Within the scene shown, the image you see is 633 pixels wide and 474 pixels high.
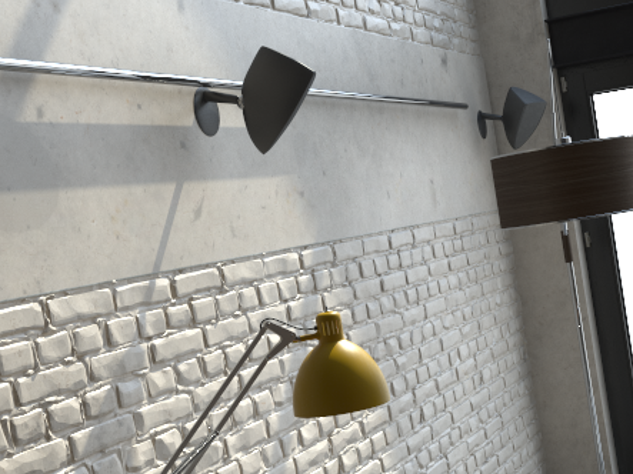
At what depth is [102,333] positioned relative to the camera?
3.09 m

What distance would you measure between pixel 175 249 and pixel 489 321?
2.76 m

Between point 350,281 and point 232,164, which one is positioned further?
point 350,281

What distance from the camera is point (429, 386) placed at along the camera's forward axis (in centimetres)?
503

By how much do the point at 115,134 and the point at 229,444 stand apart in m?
0.92

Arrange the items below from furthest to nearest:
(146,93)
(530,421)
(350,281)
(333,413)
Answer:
1. (530,421)
2. (350,281)
3. (146,93)
4. (333,413)

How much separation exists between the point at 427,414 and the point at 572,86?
222cm

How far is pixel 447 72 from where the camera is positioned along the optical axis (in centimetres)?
585

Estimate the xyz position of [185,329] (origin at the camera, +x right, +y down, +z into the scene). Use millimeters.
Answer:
(-347, 246, 3429)

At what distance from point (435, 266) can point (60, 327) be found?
260 centimetres

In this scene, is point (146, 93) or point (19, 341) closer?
point (19, 341)

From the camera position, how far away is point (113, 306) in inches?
123

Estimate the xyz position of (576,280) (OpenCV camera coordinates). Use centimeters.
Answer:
(132, 22, 632)

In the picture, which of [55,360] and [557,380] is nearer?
[55,360]

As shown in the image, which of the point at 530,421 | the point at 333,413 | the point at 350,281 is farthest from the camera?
the point at 530,421

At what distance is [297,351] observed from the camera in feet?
13.2

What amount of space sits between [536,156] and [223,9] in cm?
124

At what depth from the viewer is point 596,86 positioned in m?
6.34

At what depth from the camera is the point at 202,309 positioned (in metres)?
3.50

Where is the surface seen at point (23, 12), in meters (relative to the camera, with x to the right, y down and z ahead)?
(-0.66, -0.51, 2.98)

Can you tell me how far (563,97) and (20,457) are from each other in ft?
14.1

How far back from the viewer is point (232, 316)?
12.0 ft

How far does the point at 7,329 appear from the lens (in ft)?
9.07
